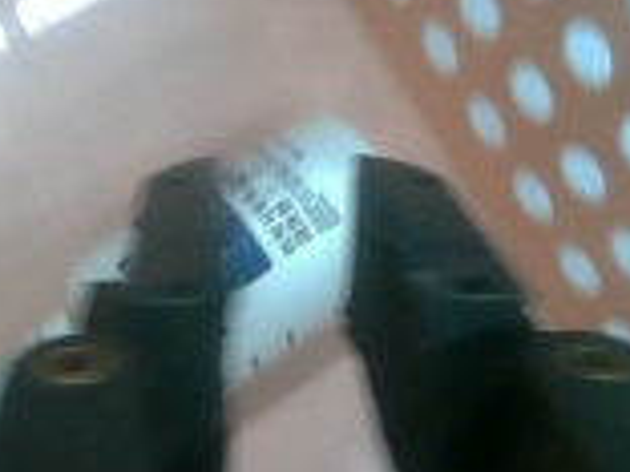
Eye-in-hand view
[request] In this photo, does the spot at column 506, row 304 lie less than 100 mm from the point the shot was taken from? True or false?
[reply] true
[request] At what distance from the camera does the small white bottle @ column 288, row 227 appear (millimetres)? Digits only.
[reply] 141
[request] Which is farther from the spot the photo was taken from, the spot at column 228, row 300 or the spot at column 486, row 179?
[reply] spot at column 486, row 179
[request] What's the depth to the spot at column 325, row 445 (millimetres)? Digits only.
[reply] 163
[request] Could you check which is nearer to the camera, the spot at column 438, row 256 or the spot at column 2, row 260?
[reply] spot at column 438, row 256
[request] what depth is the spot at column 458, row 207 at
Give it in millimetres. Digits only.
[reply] 104
